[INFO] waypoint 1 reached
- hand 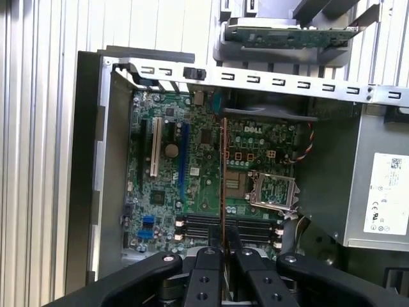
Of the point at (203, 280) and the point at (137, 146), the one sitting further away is the point at (137, 146).
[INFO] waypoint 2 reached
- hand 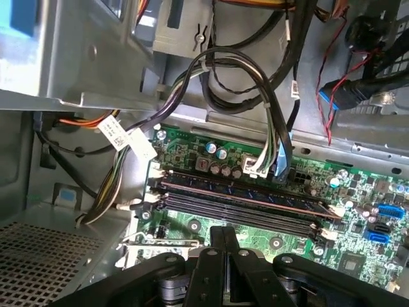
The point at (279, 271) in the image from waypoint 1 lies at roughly 4 inches from the camera.
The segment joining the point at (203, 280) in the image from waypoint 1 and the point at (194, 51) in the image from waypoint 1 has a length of 14 inches.
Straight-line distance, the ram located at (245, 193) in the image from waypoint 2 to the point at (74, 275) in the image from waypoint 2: 5 inches.
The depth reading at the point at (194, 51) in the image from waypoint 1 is 15 inches.
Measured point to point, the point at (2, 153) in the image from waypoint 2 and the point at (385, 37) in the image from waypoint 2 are 11 inches apart.
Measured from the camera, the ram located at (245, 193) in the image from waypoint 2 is 8 inches away.
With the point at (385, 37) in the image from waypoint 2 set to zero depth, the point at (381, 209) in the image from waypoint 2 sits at 2 inches.
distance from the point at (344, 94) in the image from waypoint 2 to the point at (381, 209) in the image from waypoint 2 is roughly 5 inches
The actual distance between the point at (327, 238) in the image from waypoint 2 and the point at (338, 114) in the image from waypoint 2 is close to 4 inches.
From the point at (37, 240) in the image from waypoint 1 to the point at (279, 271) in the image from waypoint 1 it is 17 inches.
